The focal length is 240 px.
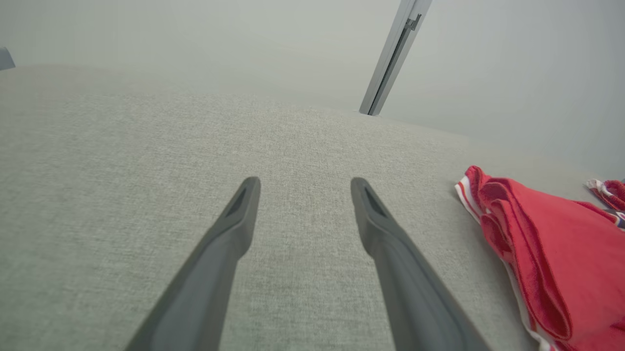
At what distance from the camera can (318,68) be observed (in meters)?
0.62

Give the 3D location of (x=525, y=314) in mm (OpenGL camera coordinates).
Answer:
(143, -102, -154)

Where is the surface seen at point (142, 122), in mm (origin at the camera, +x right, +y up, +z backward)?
(-171, 42, -235)

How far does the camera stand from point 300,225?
6.91 inches

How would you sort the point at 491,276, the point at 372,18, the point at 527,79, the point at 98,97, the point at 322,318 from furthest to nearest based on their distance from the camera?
the point at 527,79
the point at 372,18
the point at 98,97
the point at 491,276
the point at 322,318

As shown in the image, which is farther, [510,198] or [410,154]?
[410,154]

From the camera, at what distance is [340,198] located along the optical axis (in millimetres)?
207

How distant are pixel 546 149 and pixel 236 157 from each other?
3.348ft

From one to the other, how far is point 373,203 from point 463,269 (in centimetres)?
14.7

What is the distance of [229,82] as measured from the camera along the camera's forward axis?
64.3 centimetres

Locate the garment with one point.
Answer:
(562, 263)

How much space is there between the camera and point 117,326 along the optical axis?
0.355 ft

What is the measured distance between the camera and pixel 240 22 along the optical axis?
0.55m

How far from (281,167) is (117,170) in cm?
12.8

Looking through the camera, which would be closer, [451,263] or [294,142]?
[451,263]

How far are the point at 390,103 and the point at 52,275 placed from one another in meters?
0.73

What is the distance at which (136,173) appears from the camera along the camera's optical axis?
180mm

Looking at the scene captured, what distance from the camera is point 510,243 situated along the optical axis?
176 mm
